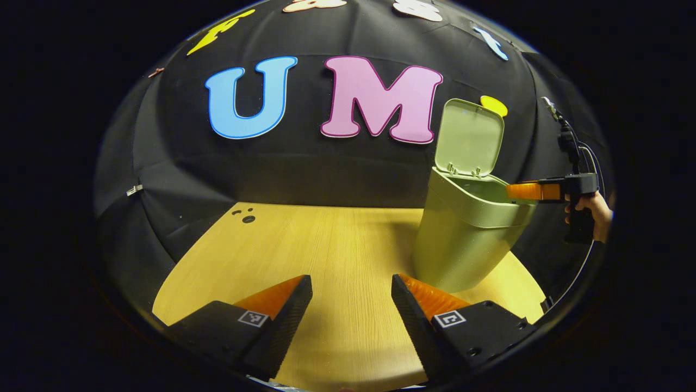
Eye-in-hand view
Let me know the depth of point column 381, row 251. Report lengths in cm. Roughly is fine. 49
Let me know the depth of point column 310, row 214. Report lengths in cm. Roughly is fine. 67
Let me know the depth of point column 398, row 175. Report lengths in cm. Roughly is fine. 57
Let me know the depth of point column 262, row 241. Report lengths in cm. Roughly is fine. 50
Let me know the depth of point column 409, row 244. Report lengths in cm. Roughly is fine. 52
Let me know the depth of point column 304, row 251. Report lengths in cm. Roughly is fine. 48
